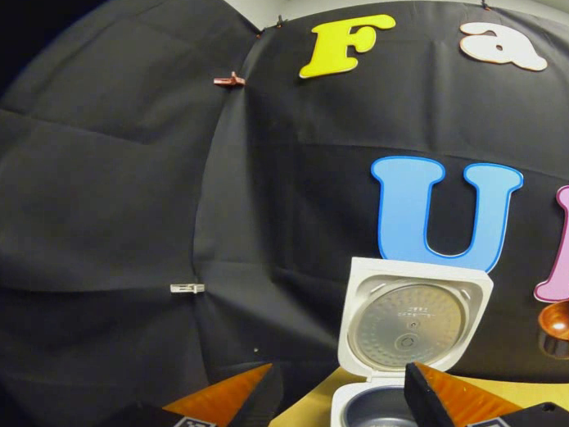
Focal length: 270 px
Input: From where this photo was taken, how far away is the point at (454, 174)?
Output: 473 mm
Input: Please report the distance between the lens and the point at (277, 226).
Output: 764 mm
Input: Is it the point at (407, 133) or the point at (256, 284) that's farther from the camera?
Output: The point at (256, 284)
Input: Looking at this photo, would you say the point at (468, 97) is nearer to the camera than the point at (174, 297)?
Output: Yep
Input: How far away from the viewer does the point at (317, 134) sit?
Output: 674 mm
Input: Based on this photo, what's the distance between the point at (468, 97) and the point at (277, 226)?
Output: 644 mm
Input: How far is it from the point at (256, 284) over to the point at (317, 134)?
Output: 518 mm
